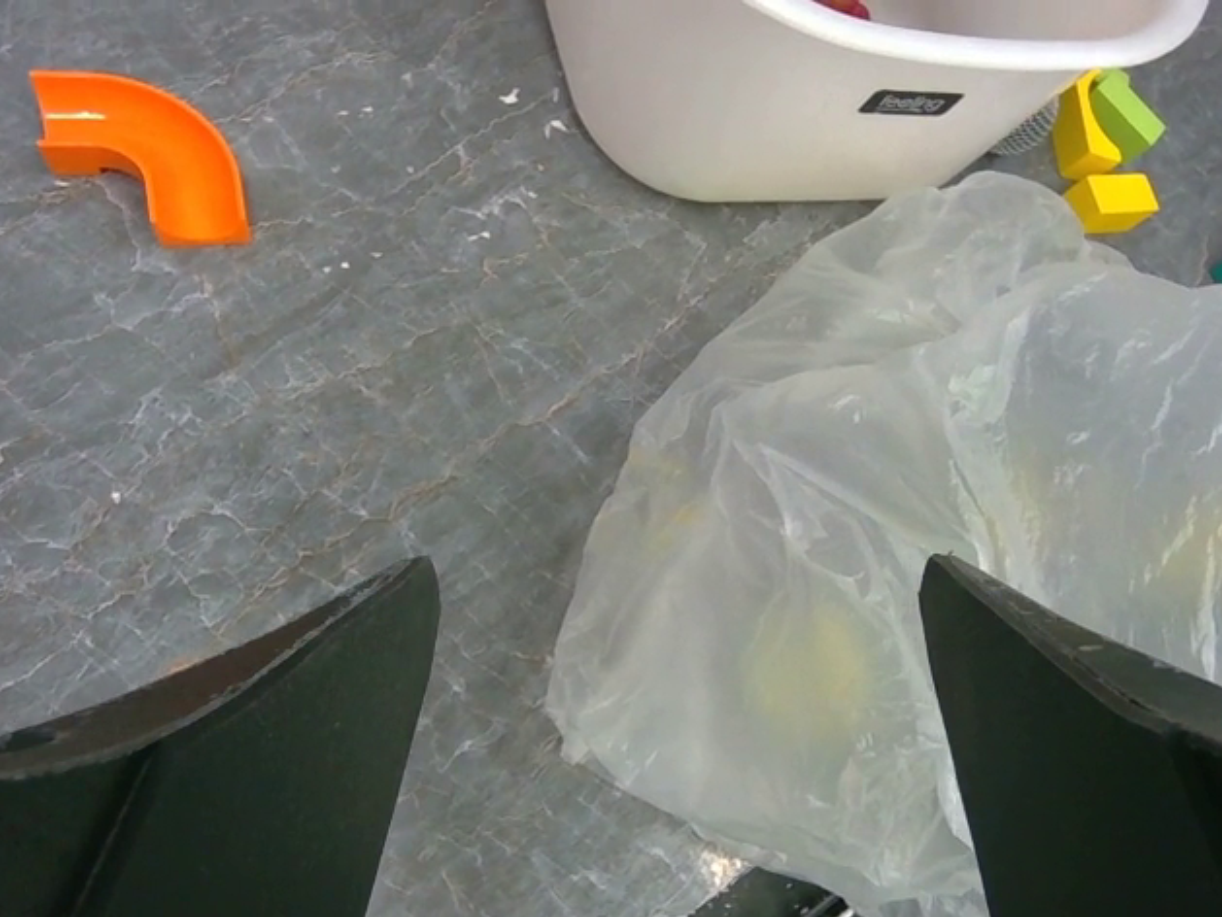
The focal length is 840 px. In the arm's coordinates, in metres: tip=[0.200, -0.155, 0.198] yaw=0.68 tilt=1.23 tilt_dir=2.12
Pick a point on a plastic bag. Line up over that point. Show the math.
Plastic bag: pixel (999, 403)
Going straight down, the gripper lands at: (518, 672)
Gap right in the picture ≈ 0.134 m
Gap up in the picture ≈ 0.078 m
Picture right, in the arm's axes = (cos(yaw), sin(yaw)) = (cos(0.68), sin(0.68)) = (0.778, 0.629)
Picture up, in the arm's axes = (-sin(yaw), cos(yaw)) = (-0.629, 0.778)
Move = gap right × picture right + gap up × picture up = 0.134 × (0.778, 0.629) + 0.078 × (-0.629, 0.778) = (0.055, 0.145) m
Goal = tip + move = (0.200, -0.155) + (0.055, 0.145) = (0.255, -0.010) m
Length of the move = √(0.055² + 0.145²) = 0.155 m
Lined up before moving (within 0.02 m)? 0.155 ≥ 0.02, so no
